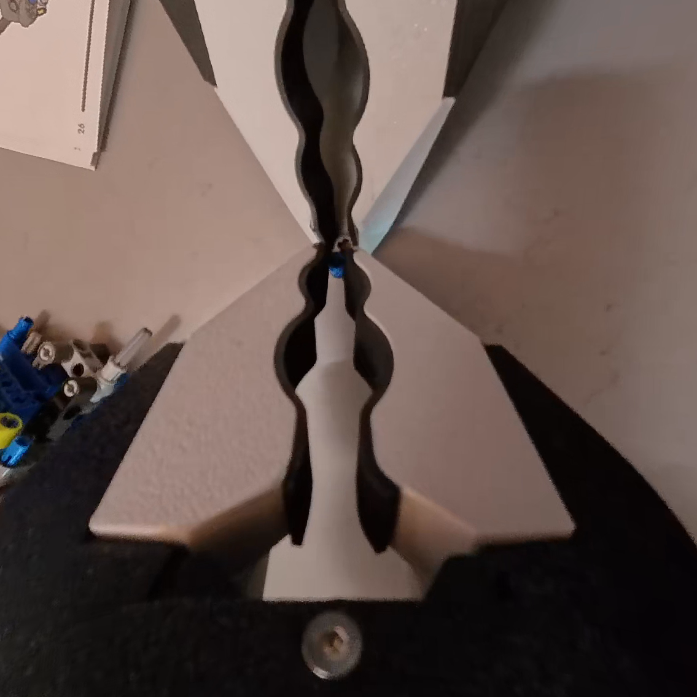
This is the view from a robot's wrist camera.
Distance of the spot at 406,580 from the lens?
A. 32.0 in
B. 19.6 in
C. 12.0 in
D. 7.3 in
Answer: D. 7.3 in
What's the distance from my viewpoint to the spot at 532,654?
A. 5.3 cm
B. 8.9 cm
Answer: A. 5.3 cm
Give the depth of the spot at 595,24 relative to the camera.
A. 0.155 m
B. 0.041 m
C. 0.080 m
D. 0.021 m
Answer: A. 0.155 m
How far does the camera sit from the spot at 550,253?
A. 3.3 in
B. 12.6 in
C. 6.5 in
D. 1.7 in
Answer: C. 6.5 in
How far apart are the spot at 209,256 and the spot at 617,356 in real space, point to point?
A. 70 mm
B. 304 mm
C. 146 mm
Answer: C. 146 mm
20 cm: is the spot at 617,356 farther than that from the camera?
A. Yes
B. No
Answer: B. No
